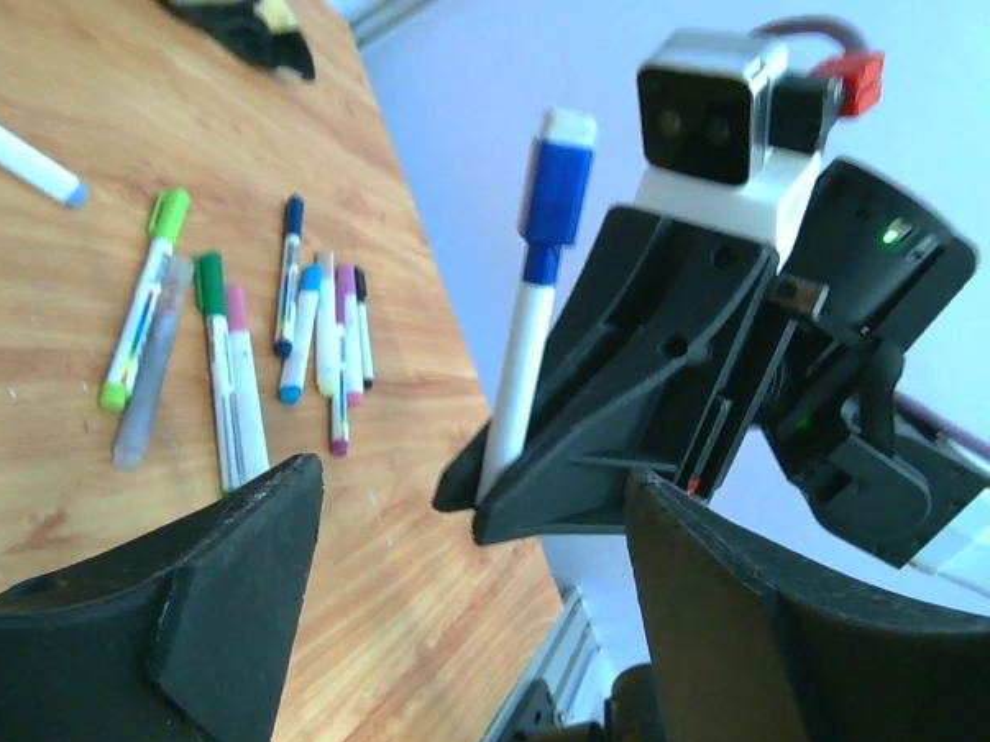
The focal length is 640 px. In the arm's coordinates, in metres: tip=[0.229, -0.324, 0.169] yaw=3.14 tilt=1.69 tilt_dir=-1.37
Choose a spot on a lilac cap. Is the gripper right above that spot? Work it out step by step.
Lilac cap: pixel (237, 296)
Where the gripper would land: (23, 656)
Gap right in the picture ≈ -0.013 m (measured in the arm's xy plane; from this camera angle, the point appears right of the landing spot)
Gap up in the picture ≈ 0.202 m
Picture right, in the arm's axes = (cos(yaw), sin(yaw)) = (cos(3.14), sin(3.14)) = (-1.000, 0.002)
Picture up, in the arm's axes = (-sin(yaw), cos(yaw)) = (-0.002, -1.000)
Move = gap right × picture right + gap up × picture up = -0.013 × (-1.000, 0.002) + 0.202 × (-0.002, -1.000) = (0.013, -0.202) m
New position = tip + move = (0.229, -0.324) + (0.013, -0.202) = (0.242, -0.526) m
Length of the move = √(0.013² + (-0.202)²) = 0.202 m
Lined up (within 0.02 m)? 0.202 ≥ 0.02, so no
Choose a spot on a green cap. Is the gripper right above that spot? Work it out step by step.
Green cap: pixel (174, 201)
Where the gripper would land: (23, 656)
Gap right in the picture ≈ -0.068 m (measured in the arm's xy plane; from this camera angle, the point appears right of the landing spot)
Gap up in the picture ≈ 0.215 m
Picture right, in the arm's axes = (cos(yaw), sin(yaw)) = (cos(3.14), sin(3.14)) = (-1.000, 0.002)
Picture up, in the arm's axes = (-sin(yaw), cos(yaw)) = (-0.002, -1.000)
Move = gap right × picture right + gap up × picture up = -0.068 × (-1.000, 0.002) + 0.215 × (-0.002, -1.000) = (0.068, -0.215) m
New position = tip + move = (0.229, -0.324) + (0.068, -0.215) = (0.297, -0.539) m
Length of the move = √(0.068² + (-0.215)²) = 0.225 m
Lined up (within 0.02 m)? 0.225 ≥ 0.02, so no
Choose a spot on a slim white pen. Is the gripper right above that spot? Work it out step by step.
Slim white pen: pixel (560, 155)
Where the gripper would land: (23, 656)
Gap right in the picture ≈ -0.045 m (measured in the arm's xy plane; from this camera angle, the point appears right of the landing spot)
Gap up in the picture ≈ 0.038 m
Picture right, in the arm's axes = (cos(yaw), sin(yaw)) = (cos(3.14), sin(3.14)) = (-1.000, 0.002)
Picture up, in the arm's axes = (-sin(yaw), cos(yaw)) = (-0.002, -1.000)
Move = gap right × picture right + gap up × picture up = -0.045 × (-1.000, 0.002) + 0.038 × (-0.002, -1.000) = (0.045, -0.038) m
New position = tip + move = (0.229, -0.324) + (0.045, -0.038) = (0.274, -0.362) m
Length of the move = √(0.045² + (-0.038)²) = 0.059 m
Lined up (within 0.02 m)? 0.059 ≥ 0.02, so no
